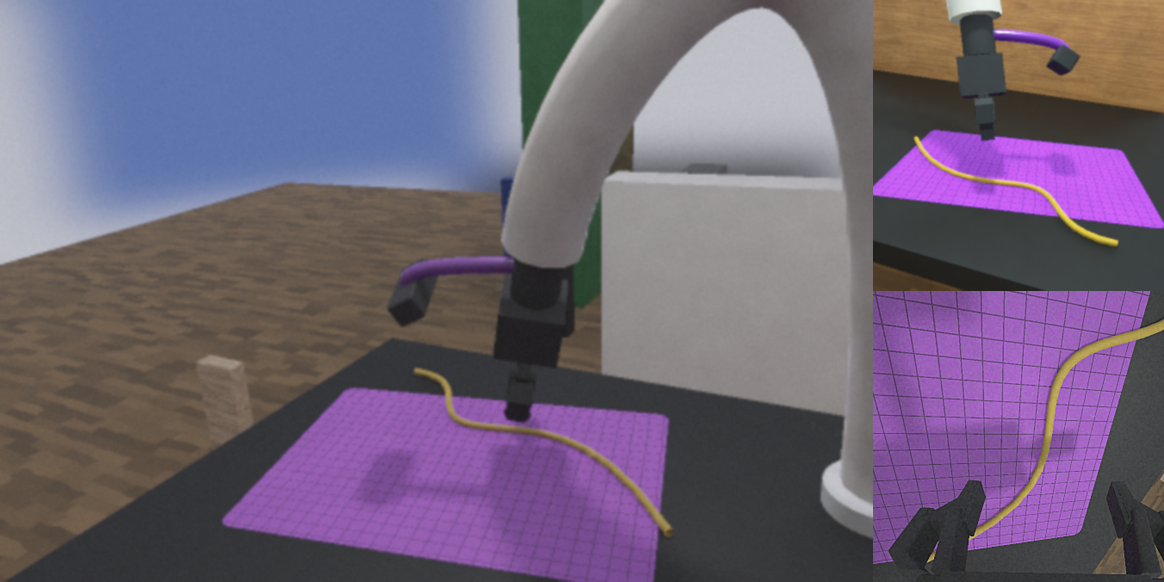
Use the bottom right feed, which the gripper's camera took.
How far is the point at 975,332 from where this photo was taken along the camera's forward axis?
0.129 m

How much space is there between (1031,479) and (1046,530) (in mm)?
86

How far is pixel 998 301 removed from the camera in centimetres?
12.4

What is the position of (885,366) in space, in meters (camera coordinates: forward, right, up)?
(0.132, -0.082, 0.044)

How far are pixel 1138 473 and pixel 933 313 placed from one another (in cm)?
23.6

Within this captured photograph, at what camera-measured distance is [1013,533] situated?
0.213 meters

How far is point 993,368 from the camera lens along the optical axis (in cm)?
13.9

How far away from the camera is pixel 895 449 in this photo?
0.156 metres

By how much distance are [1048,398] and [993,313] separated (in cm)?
6.7

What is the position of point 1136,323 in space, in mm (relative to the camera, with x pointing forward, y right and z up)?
(136, 89, 86)

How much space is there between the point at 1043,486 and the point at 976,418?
3.72 inches

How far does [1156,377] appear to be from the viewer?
0.156 m

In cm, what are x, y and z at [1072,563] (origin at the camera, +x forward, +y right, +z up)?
(25.8, 7.9, -18.5)

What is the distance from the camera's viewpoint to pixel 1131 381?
0.155m

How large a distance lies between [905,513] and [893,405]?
100 mm

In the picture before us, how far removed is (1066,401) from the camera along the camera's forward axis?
155 mm

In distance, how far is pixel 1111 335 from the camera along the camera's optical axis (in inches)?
5.43

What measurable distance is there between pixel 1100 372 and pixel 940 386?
0.122m
